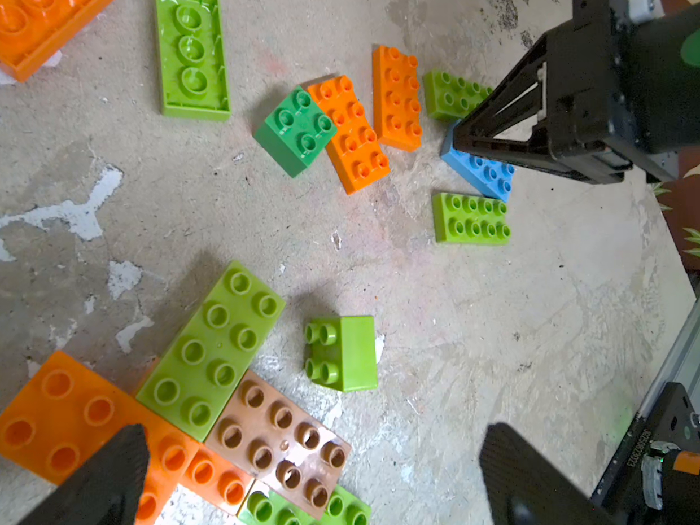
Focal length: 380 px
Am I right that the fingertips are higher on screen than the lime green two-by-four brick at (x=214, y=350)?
no
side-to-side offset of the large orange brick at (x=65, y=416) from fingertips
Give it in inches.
3.5 to the left
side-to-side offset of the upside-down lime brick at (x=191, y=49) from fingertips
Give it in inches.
2.6 to the left
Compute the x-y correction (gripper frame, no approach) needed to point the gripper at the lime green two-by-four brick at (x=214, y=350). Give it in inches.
1.7 to the left / 1.0 down
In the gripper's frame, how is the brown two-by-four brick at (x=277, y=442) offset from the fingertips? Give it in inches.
0.7 to the left / 2.5 down / 1.8 forward
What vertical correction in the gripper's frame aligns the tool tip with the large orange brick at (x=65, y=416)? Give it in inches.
1.0 down
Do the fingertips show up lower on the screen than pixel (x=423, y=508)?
no
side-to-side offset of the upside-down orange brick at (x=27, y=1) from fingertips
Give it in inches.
4.7 to the left
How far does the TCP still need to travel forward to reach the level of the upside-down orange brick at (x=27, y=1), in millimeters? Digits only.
117
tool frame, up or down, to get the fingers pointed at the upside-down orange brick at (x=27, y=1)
up
